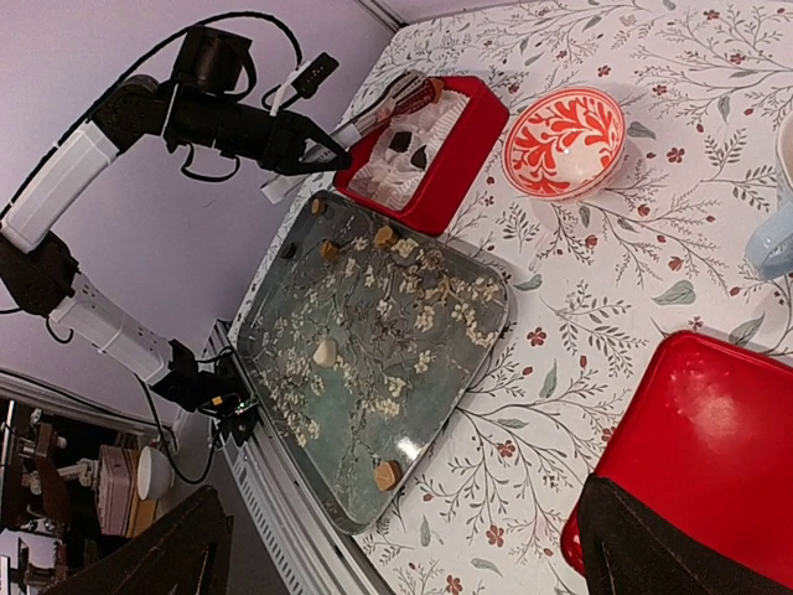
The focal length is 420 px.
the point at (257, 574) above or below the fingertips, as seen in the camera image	Below
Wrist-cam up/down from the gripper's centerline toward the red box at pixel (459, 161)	Up
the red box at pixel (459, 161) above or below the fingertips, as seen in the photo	Above
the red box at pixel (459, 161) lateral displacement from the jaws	Right 6.4 cm
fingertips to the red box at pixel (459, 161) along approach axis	38.8 cm
